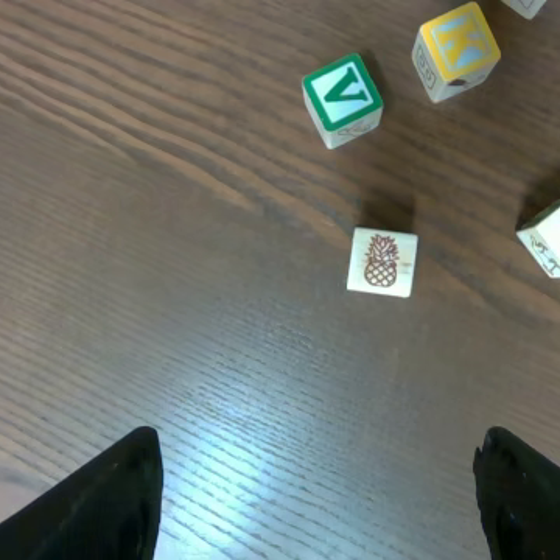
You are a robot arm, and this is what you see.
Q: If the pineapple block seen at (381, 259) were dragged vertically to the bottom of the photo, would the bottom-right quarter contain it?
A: yes
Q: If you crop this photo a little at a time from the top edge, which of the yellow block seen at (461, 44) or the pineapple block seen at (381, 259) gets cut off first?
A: the yellow block
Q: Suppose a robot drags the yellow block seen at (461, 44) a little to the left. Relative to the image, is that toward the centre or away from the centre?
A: toward the centre
